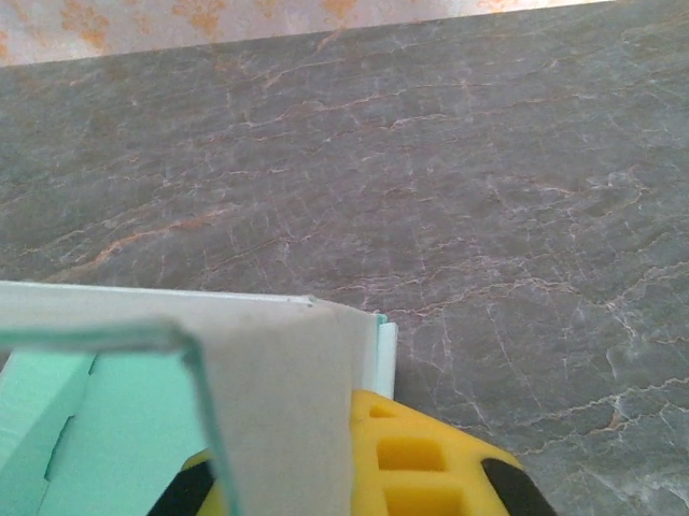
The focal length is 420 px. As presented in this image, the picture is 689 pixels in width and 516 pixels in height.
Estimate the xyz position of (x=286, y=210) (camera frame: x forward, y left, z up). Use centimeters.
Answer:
(26.9, 4.0, 2.8)

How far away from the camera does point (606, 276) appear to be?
0.656ft

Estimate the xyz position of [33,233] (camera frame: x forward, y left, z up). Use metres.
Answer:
(0.304, 0.230, 0.015)

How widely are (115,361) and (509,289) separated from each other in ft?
0.620

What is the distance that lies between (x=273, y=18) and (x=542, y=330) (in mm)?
384

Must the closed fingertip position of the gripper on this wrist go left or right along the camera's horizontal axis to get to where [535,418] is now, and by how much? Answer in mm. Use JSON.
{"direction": "right", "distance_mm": 75}

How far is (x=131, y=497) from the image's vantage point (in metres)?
0.172

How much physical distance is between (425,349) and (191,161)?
0.760 feet

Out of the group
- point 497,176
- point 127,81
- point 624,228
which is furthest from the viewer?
point 127,81

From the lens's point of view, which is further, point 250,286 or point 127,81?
point 127,81

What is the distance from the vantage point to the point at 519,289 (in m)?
0.204

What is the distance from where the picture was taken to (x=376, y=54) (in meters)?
0.367

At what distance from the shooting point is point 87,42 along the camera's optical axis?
473mm

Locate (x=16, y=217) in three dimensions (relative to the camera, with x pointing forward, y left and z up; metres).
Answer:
(0.321, 0.256, 0.028)

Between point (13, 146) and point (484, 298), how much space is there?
44.0 cm

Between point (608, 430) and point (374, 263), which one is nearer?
point (608, 430)

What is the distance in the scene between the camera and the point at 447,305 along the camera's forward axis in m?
0.207

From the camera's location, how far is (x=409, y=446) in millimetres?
72

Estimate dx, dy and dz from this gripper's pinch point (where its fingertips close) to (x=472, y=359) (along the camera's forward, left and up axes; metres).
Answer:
(0.095, -0.055, -0.012)

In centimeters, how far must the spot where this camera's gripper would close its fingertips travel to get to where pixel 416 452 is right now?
2.4

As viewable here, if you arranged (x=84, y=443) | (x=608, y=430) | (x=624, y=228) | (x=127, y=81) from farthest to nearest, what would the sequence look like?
(x=127, y=81), (x=624, y=228), (x=84, y=443), (x=608, y=430)

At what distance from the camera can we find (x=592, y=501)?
149 millimetres

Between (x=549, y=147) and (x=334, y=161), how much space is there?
0.137 metres

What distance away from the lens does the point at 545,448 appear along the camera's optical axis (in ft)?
0.530

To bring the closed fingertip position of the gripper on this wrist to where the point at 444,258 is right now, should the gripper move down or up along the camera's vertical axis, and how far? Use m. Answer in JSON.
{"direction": "up", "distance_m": 0.033}

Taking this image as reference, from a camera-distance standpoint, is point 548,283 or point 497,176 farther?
point 497,176

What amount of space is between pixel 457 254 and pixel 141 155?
0.874 ft
